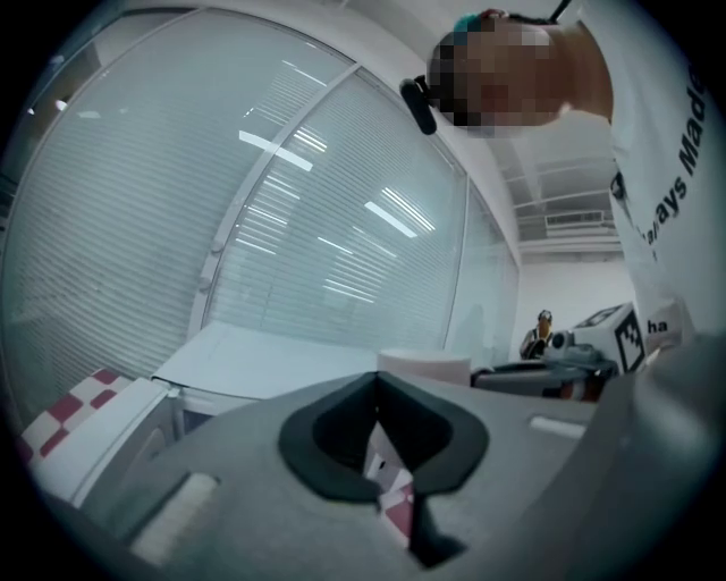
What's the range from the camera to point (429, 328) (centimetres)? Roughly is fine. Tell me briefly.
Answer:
From the viewpoint of this photo, point (429, 328) is 92 cm away.
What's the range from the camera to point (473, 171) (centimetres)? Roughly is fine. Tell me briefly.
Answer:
From the viewpoint of this photo, point (473, 171) is 129 cm away.
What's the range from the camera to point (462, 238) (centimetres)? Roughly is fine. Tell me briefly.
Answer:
From the viewpoint of this photo, point (462, 238) is 112 cm away.
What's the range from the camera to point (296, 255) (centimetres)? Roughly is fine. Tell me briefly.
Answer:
From the viewpoint of this photo, point (296, 255) is 51 cm away.
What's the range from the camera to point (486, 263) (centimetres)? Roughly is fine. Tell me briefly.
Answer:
From the viewpoint of this photo, point (486, 263) is 142 cm away.
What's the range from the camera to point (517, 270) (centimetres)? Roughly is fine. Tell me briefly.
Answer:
From the viewpoint of this photo, point (517, 270) is 239 cm away.
